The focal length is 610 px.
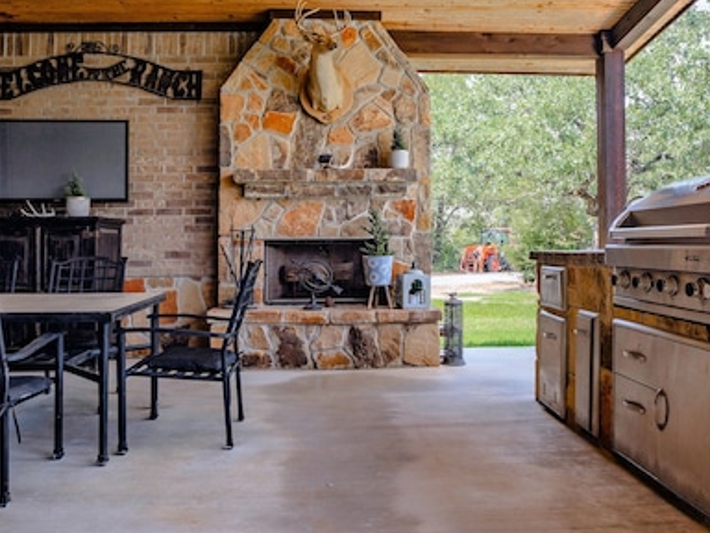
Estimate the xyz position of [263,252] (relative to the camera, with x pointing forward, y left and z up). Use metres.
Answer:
(5.17, 0.77, 0.12)

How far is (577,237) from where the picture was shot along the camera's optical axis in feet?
27.3

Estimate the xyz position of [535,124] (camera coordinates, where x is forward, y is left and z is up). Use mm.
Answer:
(8236, -2455, 1926)

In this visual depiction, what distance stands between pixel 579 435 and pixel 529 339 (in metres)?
3.21

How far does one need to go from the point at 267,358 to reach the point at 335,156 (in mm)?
1753

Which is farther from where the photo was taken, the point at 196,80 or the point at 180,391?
the point at 196,80

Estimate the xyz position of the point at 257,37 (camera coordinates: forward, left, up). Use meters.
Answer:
(5.37, 0.85, 2.02)

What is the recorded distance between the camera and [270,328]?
4946 mm

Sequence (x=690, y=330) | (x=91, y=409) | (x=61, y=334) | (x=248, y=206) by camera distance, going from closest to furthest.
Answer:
(x=690, y=330), (x=61, y=334), (x=91, y=409), (x=248, y=206)

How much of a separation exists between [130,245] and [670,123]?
6655 millimetres

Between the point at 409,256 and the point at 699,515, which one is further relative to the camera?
the point at 409,256

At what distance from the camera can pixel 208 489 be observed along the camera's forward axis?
8.04ft

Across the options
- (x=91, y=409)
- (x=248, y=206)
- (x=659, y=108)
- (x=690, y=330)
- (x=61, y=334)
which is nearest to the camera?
(x=690, y=330)

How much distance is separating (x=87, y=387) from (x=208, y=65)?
2.87 meters

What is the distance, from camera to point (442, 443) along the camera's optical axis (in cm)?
300

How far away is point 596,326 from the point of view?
288 centimetres

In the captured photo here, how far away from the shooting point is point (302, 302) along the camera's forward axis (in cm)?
518

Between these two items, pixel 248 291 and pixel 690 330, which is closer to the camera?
pixel 690 330

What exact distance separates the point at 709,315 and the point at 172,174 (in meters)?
4.48

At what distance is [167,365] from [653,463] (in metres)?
2.16

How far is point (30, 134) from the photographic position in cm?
527

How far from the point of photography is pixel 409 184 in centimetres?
507

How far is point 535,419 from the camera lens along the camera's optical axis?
342 centimetres
